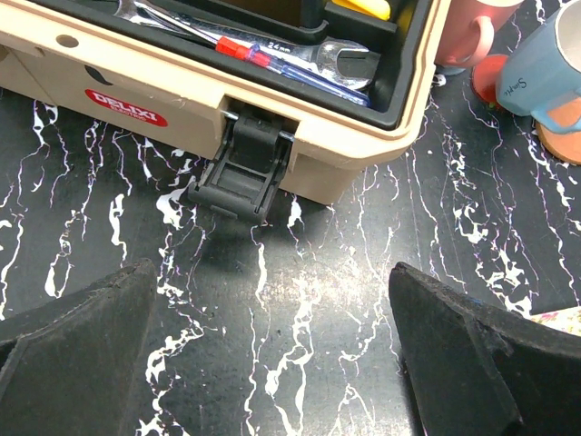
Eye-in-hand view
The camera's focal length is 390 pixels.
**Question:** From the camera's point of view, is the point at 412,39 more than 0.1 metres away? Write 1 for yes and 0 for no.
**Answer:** 1

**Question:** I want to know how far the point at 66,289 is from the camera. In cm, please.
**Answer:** Roughly 35.8 centimetres from the viewpoint.

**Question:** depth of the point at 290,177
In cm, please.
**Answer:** About 35.5 centimetres.

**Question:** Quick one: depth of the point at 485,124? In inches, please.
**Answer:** 18.0 inches.

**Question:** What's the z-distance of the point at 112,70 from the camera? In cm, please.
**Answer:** Somewhere near 23.7 centimetres.

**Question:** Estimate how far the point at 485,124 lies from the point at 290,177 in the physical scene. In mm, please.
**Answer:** Around 257 millimetres, point to point.

